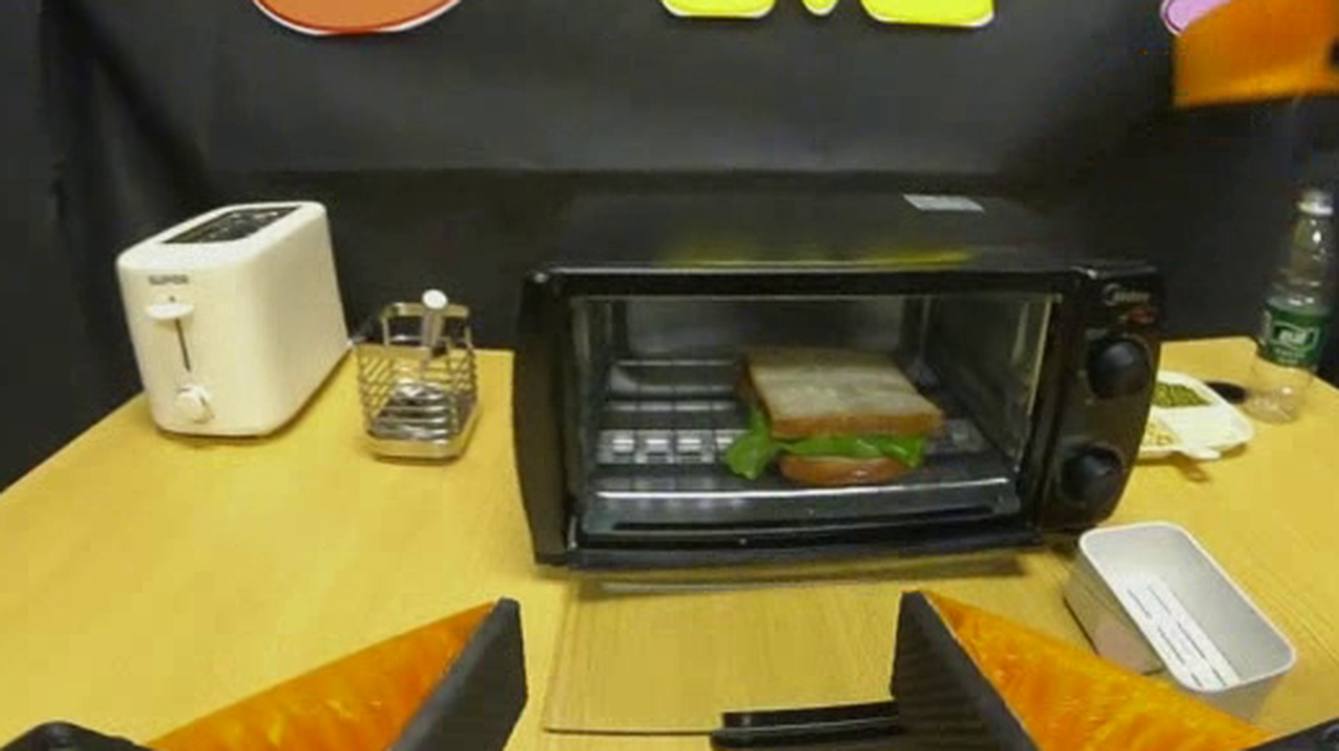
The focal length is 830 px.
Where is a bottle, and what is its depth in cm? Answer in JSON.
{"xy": [1304, 275], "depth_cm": 51.9}
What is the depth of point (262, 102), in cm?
69.4
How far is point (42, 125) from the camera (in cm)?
62.2
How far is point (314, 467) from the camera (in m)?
0.484
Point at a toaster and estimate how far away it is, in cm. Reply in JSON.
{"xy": [231, 283], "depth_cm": 47.6}
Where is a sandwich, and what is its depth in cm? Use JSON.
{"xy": [843, 425], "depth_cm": 42.2}
